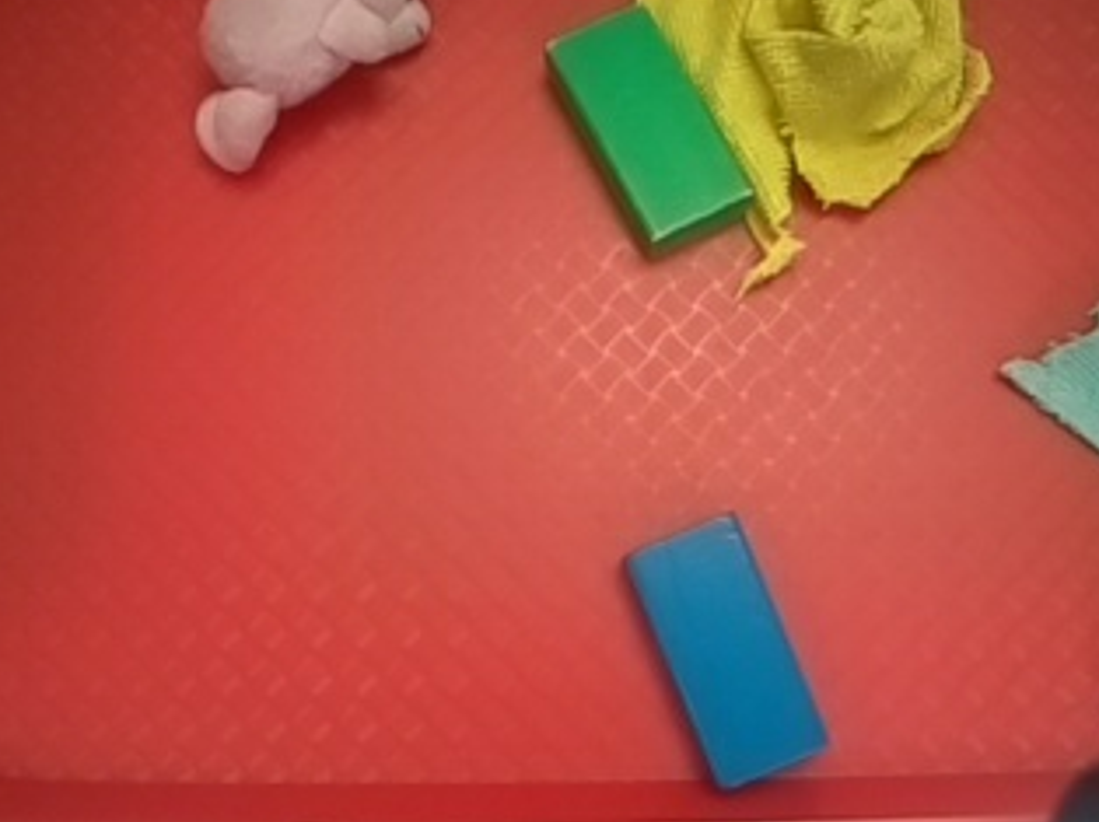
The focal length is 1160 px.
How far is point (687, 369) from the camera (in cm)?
29.5
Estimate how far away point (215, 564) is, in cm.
28.7
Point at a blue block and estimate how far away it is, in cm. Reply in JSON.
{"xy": [726, 645], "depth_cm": 27.1}
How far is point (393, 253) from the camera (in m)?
0.298
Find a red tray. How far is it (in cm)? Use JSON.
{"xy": [257, 662], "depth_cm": 28.4}
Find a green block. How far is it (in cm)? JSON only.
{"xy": [645, 131], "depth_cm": 28.8}
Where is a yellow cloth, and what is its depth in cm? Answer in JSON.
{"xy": [831, 29], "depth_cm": 26.3}
